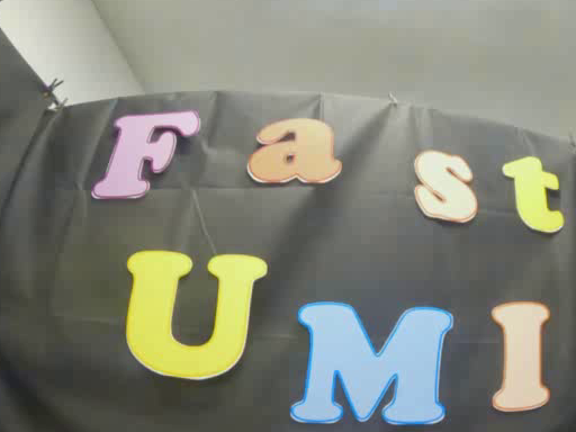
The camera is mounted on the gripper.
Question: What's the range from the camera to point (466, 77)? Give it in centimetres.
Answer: Roughly 219.8 cm

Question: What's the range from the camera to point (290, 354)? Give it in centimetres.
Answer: Roughly 77.3 cm

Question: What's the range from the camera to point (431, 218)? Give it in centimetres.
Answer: Roughly 95.1 cm

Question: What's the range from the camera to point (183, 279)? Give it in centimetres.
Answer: Roughly 87.1 cm

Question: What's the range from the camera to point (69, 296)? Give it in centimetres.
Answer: Roughly 83.3 cm

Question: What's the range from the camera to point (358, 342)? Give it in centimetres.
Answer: Roughly 78.6 cm

